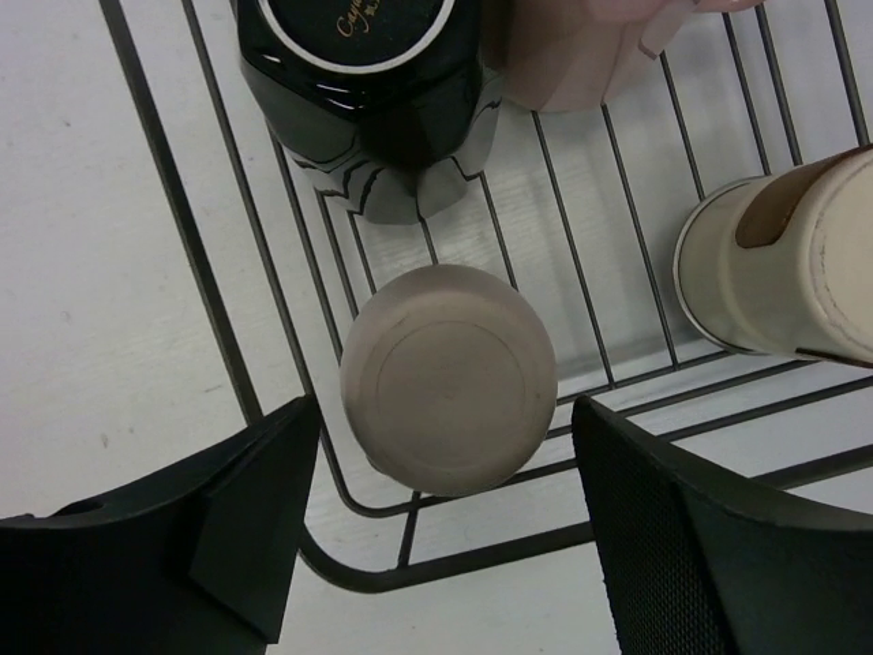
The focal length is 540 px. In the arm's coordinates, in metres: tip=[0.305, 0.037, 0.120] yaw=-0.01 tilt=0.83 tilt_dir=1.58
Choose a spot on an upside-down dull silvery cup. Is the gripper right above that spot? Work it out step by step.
Upside-down dull silvery cup: pixel (448, 378)
Where the gripper would land: (442, 400)
Gap right in the image ~ 0.002 m
Gap up in the image ~ 0.009 m
Image right, in the arm's axes = (cos(yaw), sin(yaw)) = (cos(-0.01), sin(-0.01)) = (1.000, -0.010)
Image up, in the arm's axes = (-sin(yaw), cos(yaw)) = (0.010, 1.000)
Move = gap right * image right + gap up * image up = 0.002 * (1.000, -0.010) + 0.009 * (0.010, 1.000) = (0.002, 0.009) m
Target = tip + move = (0.305, 0.037) + (0.002, 0.009) = (0.307, 0.046) m
Length of the move = sqrt(0.002**2 + 0.009**2) = 0.009 m
Lined up (within 0.02 m)? 0.009 < 0.02, so yes
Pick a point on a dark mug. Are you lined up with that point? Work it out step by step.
Dark mug: pixel (362, 68)
Where the gripper would land: (442, 400)
Gap right in the image ~ -0.017 m
Gap up in the image ~ 0.079 m
Image right, in the arm's axes = (cos(yaw), sin(yaw)) = (cos(-0.01), sin(-0.01)) = (1.000, -0.010)
Image up, in the arm's axes = (-sin(yaw), cos(yaw)) = (0.010, 1.000)
Move = gap right * image right + gap up * image up = -0.017 * (1.000, -0.010) + 0.079 * (0.010, 1.000) = (-0.016, 0.079) m
Target = tip + move = (0.305, 0.037) + (-0.016, 0.079) = (0.289, 0.116) m
Length of the move = sqrt((-0.016)**2 + 0.079**2) = 0.081 m
Lined up (within 0.02 m)? 0.081 >= 0.02, so no
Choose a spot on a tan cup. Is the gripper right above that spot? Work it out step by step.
Tan cup: pixel (785, 259)
Where the gripper would land: (442, 400)
Gap right in the image ~ 0.101 m
Gap up in the image ~ 0.040 m
Image right, in the arm's axes = (cos(yaw), sin(yaw)) = (cos(-0.01), sin(-0.01)) = (1.000, -0.010)
Image up, in the arm's axes = (-sin(yaw), cos(yaw)) = (0.010, 1.000)
Move = gap right * image right + gap up * image up = 0.101 * (1.000, -0.010) + 0.040 * (0.010, 1.000) = (0.101, 0.039) m
Target = tip + move = (0.305, 0.037) + (0.101, 0.039) = (0.406, 0.076) m
Length of the move = sqrt(0.101**2 + 0.039**2) = 0.108 m
Lined up (within 0.02 m)? 0.108 >= 0.02, so no
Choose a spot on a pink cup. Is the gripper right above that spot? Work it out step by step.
Pink cup: pixel (580, 55)
Where the gripper would land: (442, 400)
Gap right in the image ~ 0.044 m
Gap up in the image ~ 0.107 m
Image right, in the arm's axes = (cos(yaw), sin(yaw)) = (cos(-0.01), sin(-0.01)) = (1.000, -0.010)
Image up, in the arm's axes = (-sin(yaw), cos(yaw)) = (0.010, 1.000)
Move = gap right * image right + gap up * image up = 0.044 * (1.000, -0.010) + 0.107 * (0.010, 1.000) = (0.045, 0.107) m
Target = tip + move = (0.305, 0.037) + (0.045, 0.107) = (0.350, 0.144) m
Length of the move = sqrt(0.045**2 + 0.107**2) = 0.116 m
Lined up (within 0.02 m)? 0.116 >= 0.02, so no
